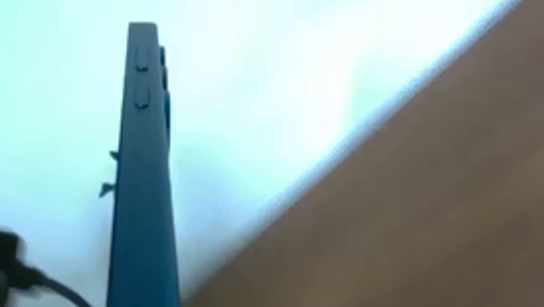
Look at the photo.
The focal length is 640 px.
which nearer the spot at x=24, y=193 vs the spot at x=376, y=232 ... the spot at x=376, y=232
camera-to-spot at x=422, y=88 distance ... 21.5 in
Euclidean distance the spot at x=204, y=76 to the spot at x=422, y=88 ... 6.9 in
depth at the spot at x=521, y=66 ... 18.5 in
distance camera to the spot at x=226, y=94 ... 21.6 in
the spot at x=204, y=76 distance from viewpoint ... 20.9 in
